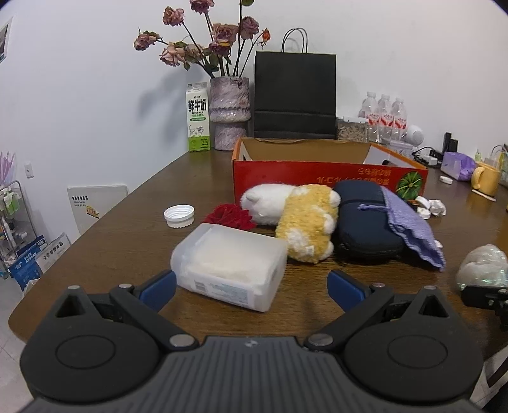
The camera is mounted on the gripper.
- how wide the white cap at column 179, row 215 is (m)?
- It measures about 0.040 m.
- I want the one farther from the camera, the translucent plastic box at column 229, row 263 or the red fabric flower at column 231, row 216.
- The red fabric flower is the farther one.
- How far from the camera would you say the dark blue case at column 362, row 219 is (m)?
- Estimated at 0.234 m.
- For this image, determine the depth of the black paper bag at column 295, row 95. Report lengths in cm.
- It's 66.0 cm away.
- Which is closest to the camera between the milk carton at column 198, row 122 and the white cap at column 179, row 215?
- The white cap, by the look of it.
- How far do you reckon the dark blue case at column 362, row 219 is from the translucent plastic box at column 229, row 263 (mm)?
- About 149 mm, straight-line.
